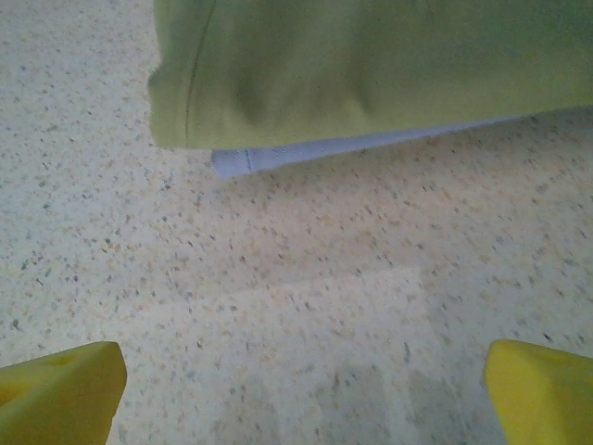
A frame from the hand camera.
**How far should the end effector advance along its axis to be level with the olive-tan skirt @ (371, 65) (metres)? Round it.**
roughly 0.09 metres

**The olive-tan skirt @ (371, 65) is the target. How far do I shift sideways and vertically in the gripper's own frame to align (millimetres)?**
right: 28 millimetres, then up: 66 millimetres

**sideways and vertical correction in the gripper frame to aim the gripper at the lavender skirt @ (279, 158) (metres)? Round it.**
left: 0.01 metres, then up: 0.03 metres

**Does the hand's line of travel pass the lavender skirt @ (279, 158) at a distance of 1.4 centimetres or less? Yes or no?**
no

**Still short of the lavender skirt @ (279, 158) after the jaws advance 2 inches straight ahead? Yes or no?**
yes

